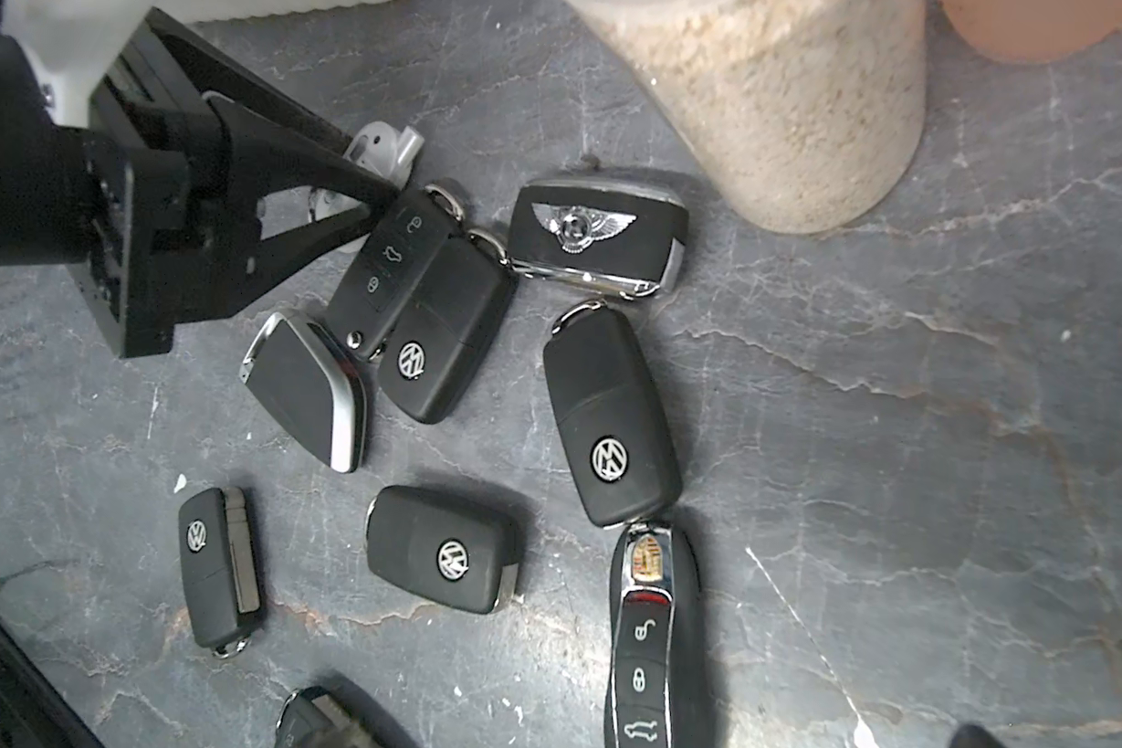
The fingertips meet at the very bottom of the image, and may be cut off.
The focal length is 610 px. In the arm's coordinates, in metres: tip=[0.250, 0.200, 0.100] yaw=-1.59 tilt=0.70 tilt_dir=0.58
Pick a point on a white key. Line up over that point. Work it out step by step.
White key: at (383, 147)
Spot straight below the gripper: (787, 610)
Gap right in the image ~ -0.159 m
Gap up in the image ~ 0.158 m
Image right, in the arm's axes = (cos(yaw), sin(yaw)) = (cos(-1.59), sin(-1.59)) = (-0.019, -1.000)
Image up, in the arm's axes = (-sin(yaw), cos(yaw)) = (1.000, -0.019)
Move = gap right * image right + gap up * image up = -0.159 * (-0.019, -1.000) + 0.158 * (1.000, -0.019) = (0.161, 0.156) m
New position = tip + move = (0.250, 0.200) + (0.161, 0.156) = (0.411, 0.356) m
Distance to move = sqrt(0.161**2 + 0.156**2) = 0.224 m
Lined up before moving (within 0.02 m)? 0.224 >= 0.02, so no
